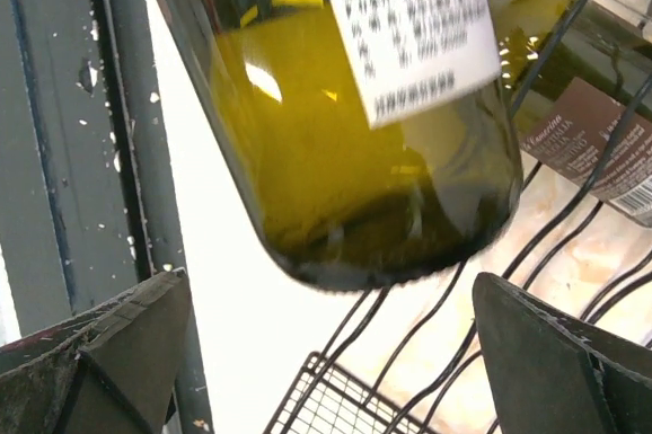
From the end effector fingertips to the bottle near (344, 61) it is 3.0 inches.
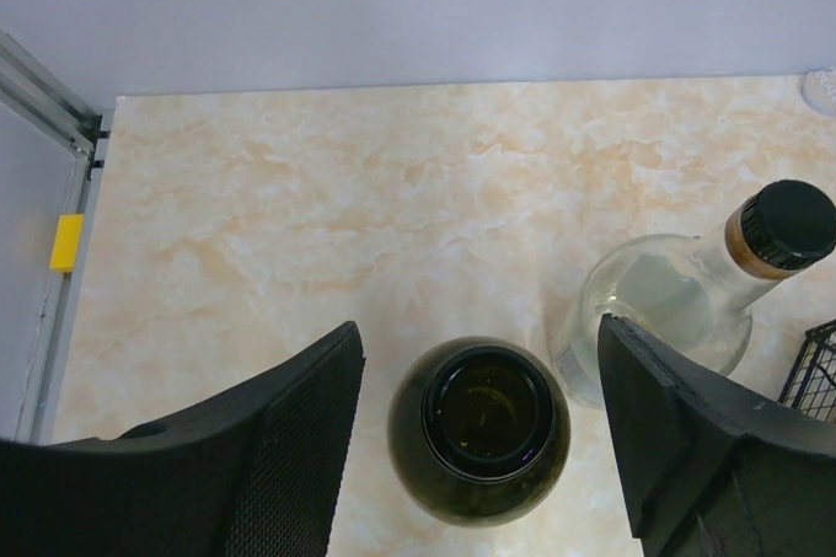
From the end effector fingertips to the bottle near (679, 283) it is 4.6 inches.
